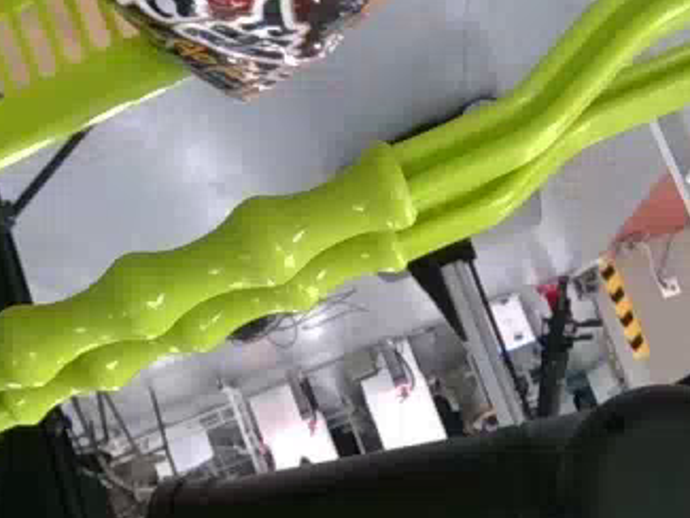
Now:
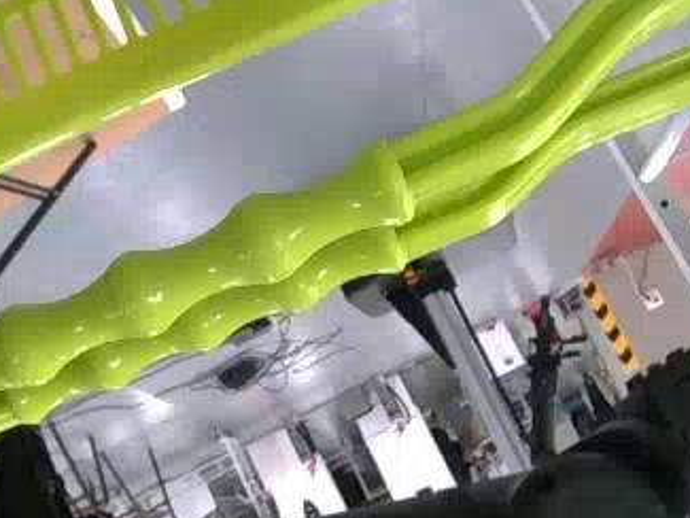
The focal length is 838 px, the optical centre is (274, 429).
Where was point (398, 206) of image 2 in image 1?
moved
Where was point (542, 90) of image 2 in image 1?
moved
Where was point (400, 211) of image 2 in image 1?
moved
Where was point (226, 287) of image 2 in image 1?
moved
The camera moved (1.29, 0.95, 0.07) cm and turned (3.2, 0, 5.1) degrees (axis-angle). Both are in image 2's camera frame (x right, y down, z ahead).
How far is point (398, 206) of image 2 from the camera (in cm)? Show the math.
Same point in image 1: it moved, so can't triangulate
Estimated depth ≈ 15.6 cm
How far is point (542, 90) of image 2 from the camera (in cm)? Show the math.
Same point in image 1: it moved, so can't triangulate
Estimated depth ≈ 16.2 cm
